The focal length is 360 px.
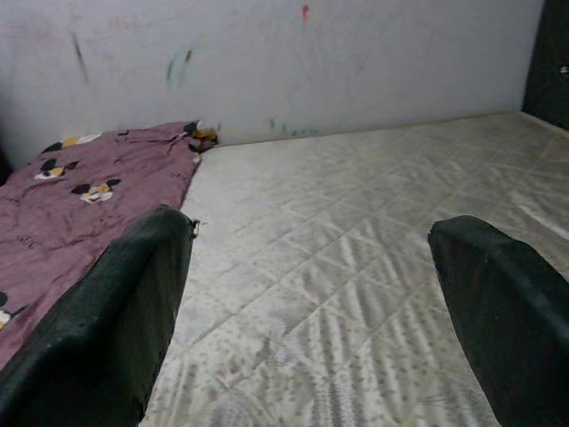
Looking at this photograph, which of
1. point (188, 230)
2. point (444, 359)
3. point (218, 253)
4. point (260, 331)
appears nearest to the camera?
point (188, 230)

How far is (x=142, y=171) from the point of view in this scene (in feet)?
3.582

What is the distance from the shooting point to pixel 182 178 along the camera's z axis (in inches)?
41.30

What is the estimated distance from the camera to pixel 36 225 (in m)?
0.892

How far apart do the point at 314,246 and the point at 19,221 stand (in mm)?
762

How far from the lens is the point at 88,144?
4.016ft

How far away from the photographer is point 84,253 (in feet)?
2.522

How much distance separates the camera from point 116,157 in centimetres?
116.2

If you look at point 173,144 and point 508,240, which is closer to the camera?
point 508,240

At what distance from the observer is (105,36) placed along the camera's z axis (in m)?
1.134

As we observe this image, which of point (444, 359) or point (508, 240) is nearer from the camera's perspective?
point (508, 240)

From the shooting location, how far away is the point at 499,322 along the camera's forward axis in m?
0.073

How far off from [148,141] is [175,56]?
29.0cm

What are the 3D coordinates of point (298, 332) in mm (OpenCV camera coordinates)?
(19, 184, 548)

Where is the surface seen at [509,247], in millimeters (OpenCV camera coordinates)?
(47, 8, 76)

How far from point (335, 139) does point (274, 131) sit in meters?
0.220

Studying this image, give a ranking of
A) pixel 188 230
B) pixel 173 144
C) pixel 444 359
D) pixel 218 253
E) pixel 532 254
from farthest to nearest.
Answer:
1. pixel 173 144
2. pixel 218 253
3. pixel 444 359
4. pixel 188 230
5. pixel 532 254

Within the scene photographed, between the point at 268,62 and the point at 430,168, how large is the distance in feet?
2.010

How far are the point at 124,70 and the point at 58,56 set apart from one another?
20.3 centimetres

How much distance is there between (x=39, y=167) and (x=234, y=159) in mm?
625

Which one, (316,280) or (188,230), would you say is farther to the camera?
(316,280)

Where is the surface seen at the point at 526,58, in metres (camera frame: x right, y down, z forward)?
(0.761, -0.481, 1.147)

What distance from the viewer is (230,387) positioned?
1.585 ft
